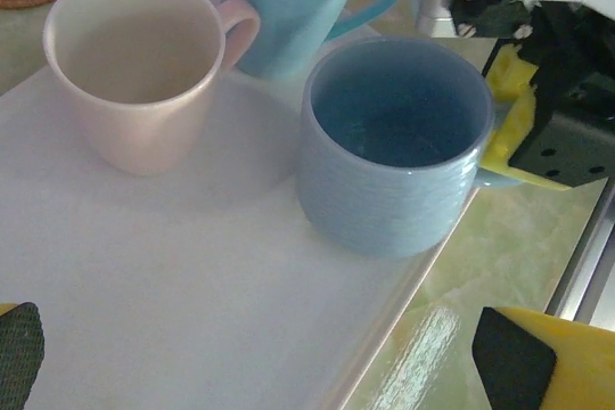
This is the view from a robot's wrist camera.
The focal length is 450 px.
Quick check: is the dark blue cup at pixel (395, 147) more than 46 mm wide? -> yes
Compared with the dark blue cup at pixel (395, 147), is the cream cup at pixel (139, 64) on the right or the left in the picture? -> left
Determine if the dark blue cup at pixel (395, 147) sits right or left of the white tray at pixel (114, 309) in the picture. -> right
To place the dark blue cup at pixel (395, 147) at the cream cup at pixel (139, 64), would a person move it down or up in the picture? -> up
